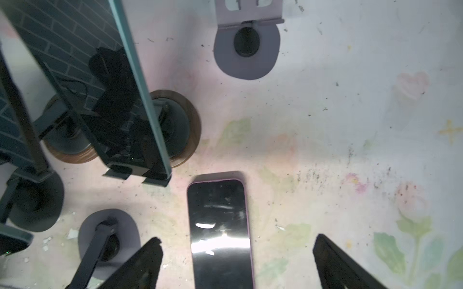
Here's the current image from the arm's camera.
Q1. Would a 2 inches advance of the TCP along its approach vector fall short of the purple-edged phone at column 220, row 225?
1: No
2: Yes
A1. 2

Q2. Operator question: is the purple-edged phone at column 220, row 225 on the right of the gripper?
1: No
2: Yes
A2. 1

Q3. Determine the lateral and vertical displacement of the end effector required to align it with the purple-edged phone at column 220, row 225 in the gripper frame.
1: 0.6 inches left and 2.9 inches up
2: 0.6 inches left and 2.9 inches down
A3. 2

